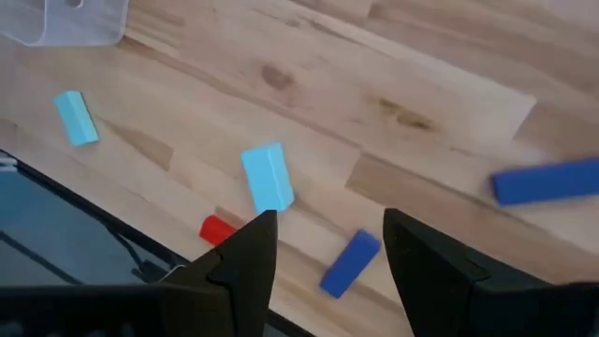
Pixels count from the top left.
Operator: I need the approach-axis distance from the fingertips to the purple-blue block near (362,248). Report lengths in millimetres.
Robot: 155 mm
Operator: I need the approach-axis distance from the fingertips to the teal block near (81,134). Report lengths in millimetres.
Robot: 259 mm
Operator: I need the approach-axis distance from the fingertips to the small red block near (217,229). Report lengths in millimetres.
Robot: 196 mm
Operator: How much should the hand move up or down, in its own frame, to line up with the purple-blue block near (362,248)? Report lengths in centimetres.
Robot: Down: 12.1 cm
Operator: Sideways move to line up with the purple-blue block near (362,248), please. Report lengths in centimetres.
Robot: Right: 4.5 cm
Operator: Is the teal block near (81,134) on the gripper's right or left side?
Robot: Left
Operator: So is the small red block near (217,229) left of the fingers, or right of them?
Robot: Left
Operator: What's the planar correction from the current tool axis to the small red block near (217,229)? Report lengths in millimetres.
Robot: Left: 109 mm / down: 126 mm
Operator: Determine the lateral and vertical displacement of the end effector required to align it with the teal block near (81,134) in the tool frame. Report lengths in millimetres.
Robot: Left: 283 mm / down: 32 mm
